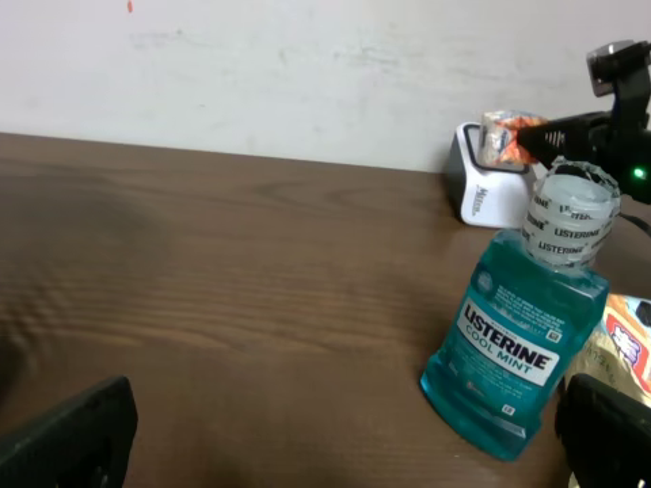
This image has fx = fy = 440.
For the Listerine mouthwash bottle, what's the left/right correction for the gripper?
[a] 0.094 meters left
[b] 0.094 meters right
b
Tell me whether the jaws would still fall short of the Listerine mouthwash bottle once pushed 0.07 meters along their axis.
[a] No
[b] Yes
b
